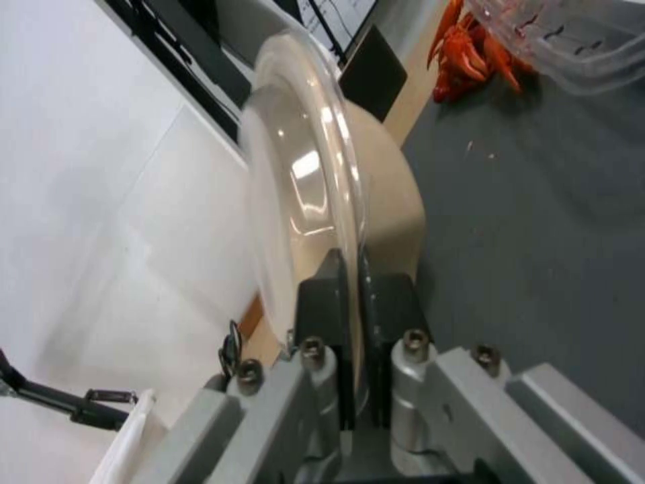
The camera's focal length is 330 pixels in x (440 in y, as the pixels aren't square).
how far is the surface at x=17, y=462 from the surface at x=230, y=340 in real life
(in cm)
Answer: Somewhere around 33.4 cm.
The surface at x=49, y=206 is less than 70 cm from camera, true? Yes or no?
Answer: Yes
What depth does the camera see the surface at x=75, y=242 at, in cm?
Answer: Approximately 47.2 cm.
